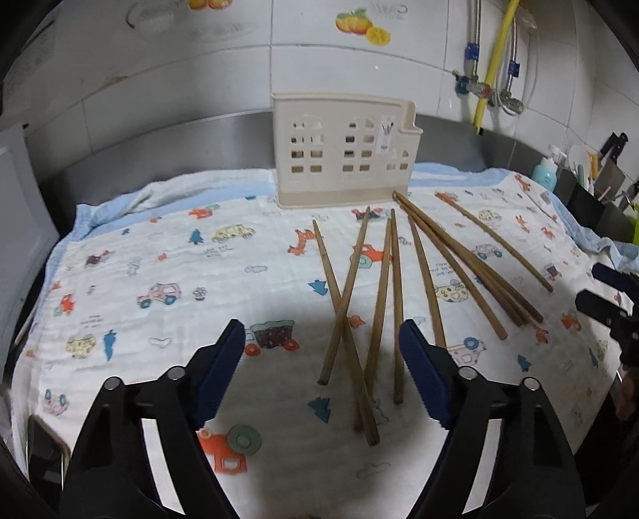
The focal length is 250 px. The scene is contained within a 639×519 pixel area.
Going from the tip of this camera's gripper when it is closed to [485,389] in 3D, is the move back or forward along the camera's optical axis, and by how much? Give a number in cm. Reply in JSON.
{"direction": "back", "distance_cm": 7.2}

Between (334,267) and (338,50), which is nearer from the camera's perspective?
(334,267)

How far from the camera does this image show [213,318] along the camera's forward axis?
0.185 metres

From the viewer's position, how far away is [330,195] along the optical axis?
0.308m

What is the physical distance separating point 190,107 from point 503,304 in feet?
1.590

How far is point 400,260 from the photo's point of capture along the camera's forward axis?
24.6 cm

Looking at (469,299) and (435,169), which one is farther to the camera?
(435,169)

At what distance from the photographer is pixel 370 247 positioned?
26.0 cm

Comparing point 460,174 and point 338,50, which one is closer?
point 338,50

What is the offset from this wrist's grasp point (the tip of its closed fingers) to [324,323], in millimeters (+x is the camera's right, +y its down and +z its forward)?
(2, 16, 59)

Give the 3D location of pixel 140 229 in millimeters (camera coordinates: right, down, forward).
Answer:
(-250, -40, 271)

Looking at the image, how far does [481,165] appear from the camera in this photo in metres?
0.497

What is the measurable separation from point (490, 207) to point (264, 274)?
0.390m

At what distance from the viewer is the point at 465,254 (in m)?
0.245

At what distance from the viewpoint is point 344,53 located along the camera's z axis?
0.293 m

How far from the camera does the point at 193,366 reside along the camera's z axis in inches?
2.80

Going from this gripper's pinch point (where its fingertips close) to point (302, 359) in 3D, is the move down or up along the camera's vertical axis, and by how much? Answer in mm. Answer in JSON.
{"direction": "down", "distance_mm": 37}

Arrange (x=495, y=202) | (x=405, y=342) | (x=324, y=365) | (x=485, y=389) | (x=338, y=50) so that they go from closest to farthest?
(x=485, y=389) < (x=405, y=342) < (x=324, y=365) < (x=338, y=50) < (x=495, y=202)

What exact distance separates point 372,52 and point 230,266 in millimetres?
398

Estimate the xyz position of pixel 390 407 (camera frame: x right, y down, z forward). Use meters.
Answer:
(0.046, 0.100, 0.139)

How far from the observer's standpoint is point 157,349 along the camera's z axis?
0.513 ft

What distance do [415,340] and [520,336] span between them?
179mm

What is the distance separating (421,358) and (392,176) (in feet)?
0.913

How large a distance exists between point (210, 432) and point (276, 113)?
29.2 cm

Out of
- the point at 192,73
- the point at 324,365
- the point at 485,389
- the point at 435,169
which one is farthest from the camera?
the point at 435,169

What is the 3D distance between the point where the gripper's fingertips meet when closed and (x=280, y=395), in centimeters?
6.4

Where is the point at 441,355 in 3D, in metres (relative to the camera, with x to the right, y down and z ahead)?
(0.045, 0.037, 0.080)
